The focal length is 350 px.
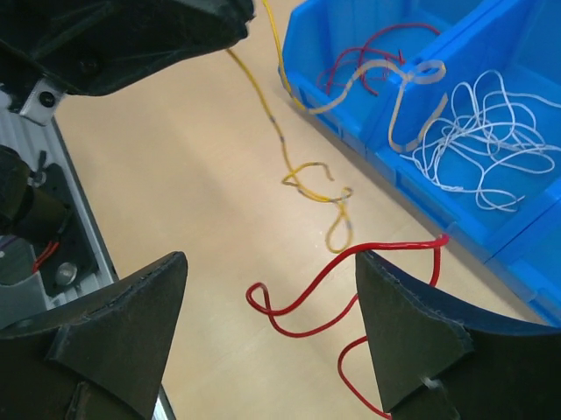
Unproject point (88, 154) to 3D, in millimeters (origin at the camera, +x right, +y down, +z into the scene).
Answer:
(-285, -85, 506)

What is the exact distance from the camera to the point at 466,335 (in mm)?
60

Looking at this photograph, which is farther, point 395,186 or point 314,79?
point 314,79

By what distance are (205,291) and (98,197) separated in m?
0.216

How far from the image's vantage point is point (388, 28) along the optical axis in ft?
1.495

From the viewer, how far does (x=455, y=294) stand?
0.327 meters

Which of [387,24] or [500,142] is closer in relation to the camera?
[500,142]

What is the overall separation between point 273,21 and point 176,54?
0.466m

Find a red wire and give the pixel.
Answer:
(402,248)

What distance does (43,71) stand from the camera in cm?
13.2

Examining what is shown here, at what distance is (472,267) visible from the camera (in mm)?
332

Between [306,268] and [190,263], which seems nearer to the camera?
[306,268]

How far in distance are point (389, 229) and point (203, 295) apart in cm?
21.4

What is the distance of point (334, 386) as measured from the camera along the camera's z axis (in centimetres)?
32.1

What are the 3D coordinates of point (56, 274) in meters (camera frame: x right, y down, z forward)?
(-0.281, 0.077, 0.426)

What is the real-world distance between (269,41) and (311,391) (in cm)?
46.6

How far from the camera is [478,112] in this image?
376mm

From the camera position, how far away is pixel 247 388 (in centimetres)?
33.7
